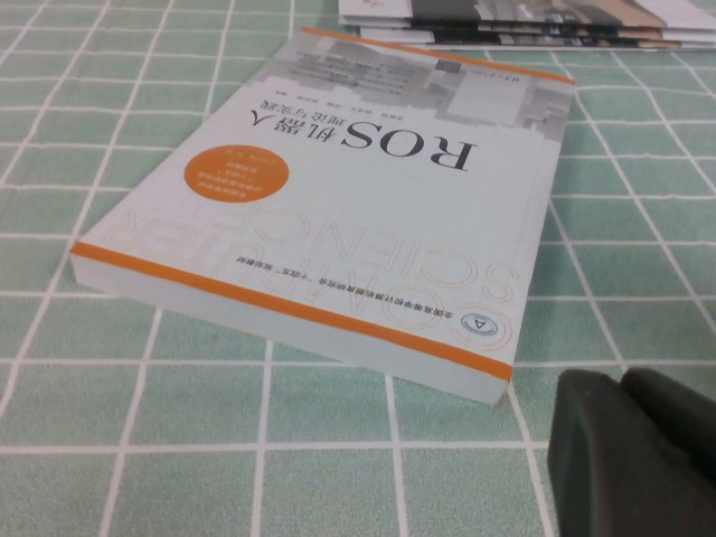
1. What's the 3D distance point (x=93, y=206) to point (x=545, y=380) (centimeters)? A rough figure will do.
About 24 cm, straight-line.
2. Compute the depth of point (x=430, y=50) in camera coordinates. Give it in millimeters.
I'd say 476 mm.
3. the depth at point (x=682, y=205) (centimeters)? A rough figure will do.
Roughly 38 cm.
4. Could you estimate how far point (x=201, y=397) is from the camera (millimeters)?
Close to 267 mm.
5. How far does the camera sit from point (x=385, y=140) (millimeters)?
Roughly 382 mm from the viewpoint.
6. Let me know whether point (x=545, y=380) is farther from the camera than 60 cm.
no
